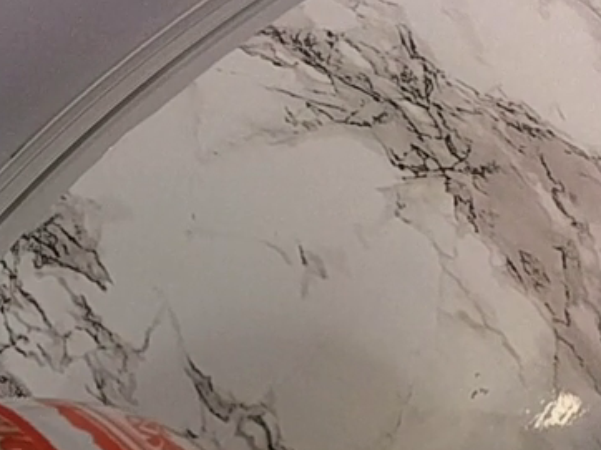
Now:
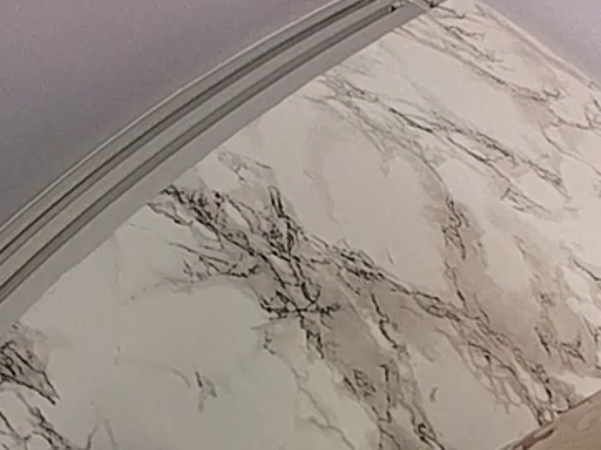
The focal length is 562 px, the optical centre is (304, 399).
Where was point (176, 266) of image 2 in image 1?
[276, 114]
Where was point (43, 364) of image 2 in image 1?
[95, 240]
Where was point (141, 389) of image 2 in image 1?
[222, 268]
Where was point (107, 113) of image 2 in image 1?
out of view
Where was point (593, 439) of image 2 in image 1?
out of view
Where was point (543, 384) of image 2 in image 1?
out of view
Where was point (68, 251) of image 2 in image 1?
[137, 107]
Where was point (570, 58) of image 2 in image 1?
out of view
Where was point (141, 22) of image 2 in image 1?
out of view
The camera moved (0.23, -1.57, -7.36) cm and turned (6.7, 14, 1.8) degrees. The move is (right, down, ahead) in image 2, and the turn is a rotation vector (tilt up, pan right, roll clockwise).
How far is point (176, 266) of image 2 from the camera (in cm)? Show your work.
Match in image 1: (276, 114)
Lens distortion: too large to triangulate
Depth by eye: about 26.1 cm
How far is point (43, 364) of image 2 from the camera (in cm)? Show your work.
Match in image 1: (95, 240)
Lens distortion: too large to triangulate
Depth by eye: about 23.5 cm
